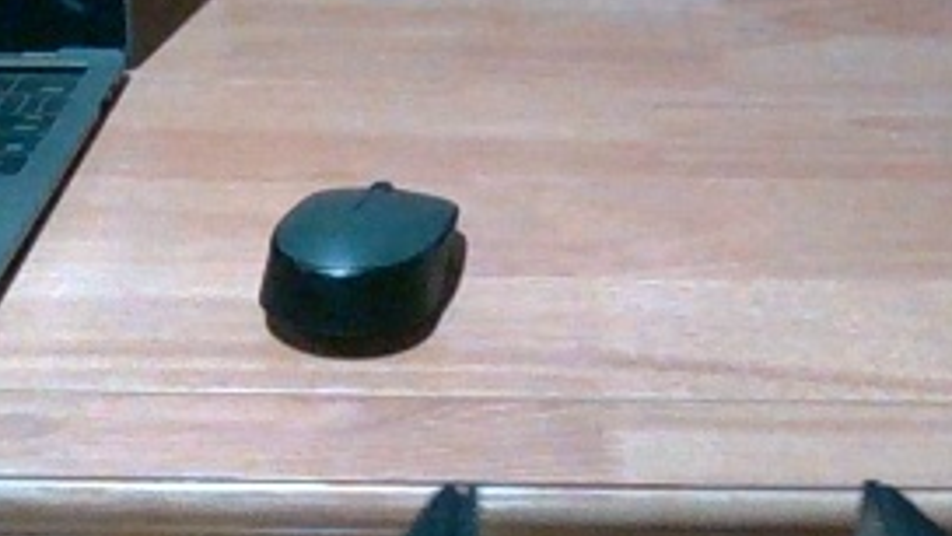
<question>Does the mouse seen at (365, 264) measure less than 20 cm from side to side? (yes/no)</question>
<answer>yes</answer>
